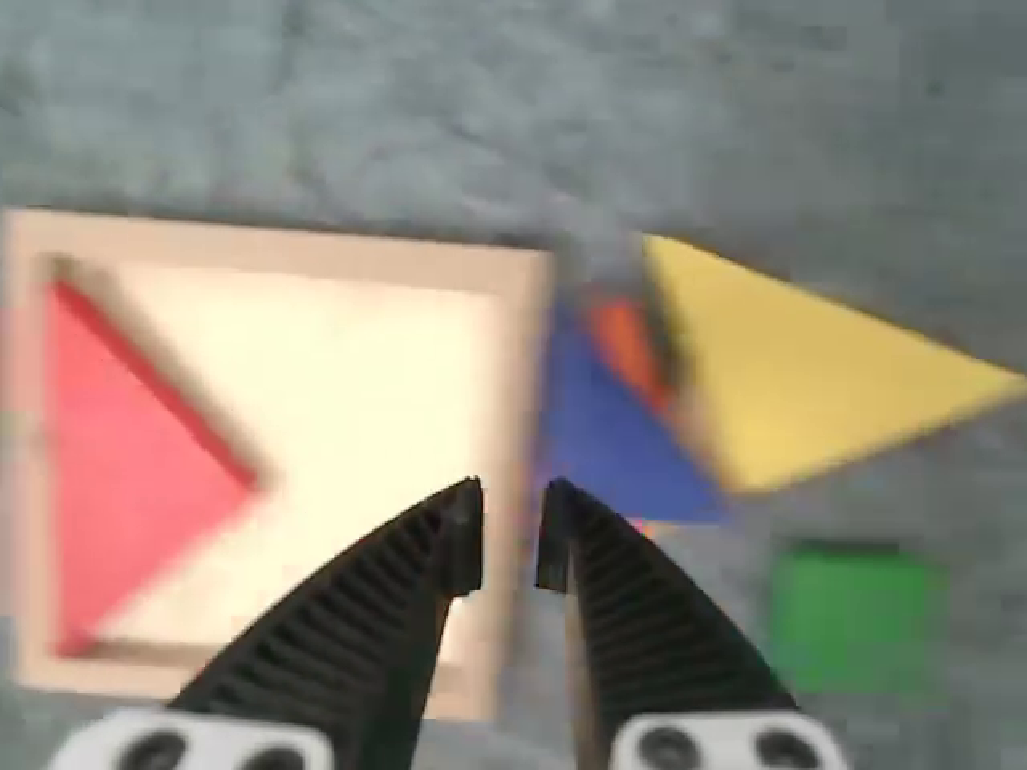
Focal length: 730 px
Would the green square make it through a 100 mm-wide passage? yes
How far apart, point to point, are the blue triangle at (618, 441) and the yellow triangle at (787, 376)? 44 mm
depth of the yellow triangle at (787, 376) 178 mm
